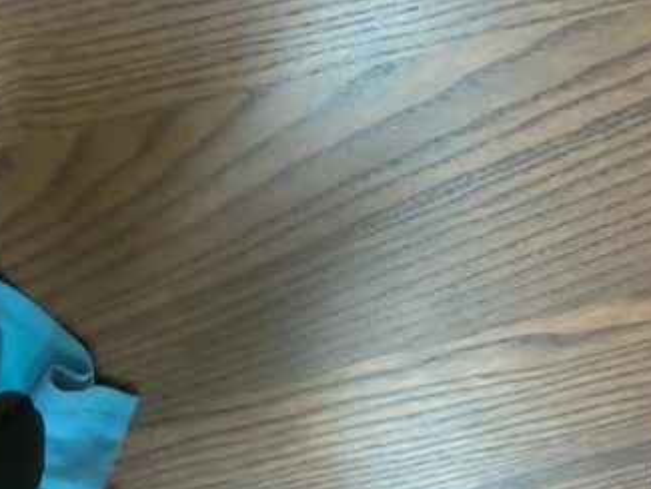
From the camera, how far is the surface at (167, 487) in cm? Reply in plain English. The range from the camera to the surface at (167, 487) is 28.5 centimetres.
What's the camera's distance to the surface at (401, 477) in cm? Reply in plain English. The camera sees the surface at (401, 477) at a depth of 29.3 centimetres.
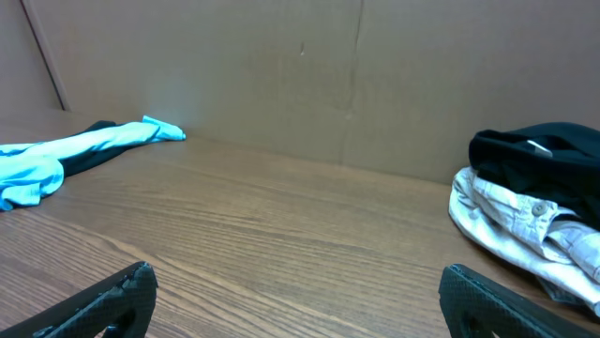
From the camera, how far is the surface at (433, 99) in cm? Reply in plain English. The range from the camera to the surface at (433, 99) is 53.2 centimetres.
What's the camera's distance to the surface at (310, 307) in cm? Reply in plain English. The camera sees the surface at (310, 307) at a depth of 31.4 centimetres.
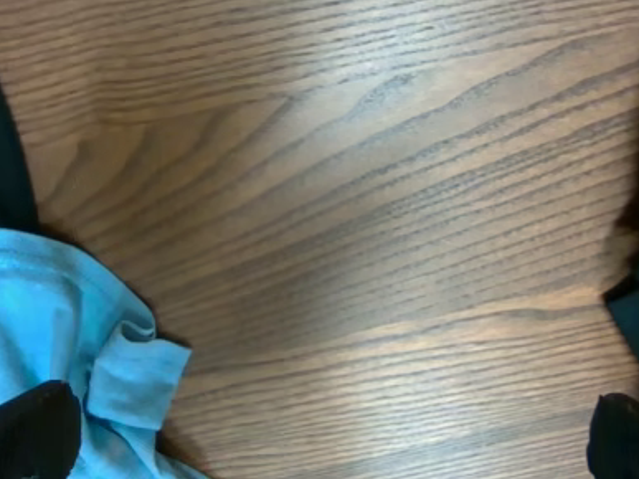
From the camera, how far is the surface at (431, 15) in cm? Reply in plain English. The range from the camera to the surface at (431, 15) is 23.2 centimetres.
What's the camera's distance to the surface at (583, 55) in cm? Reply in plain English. The camera sees the surface at (583, 55) at a depth of 23.9 centimetres.
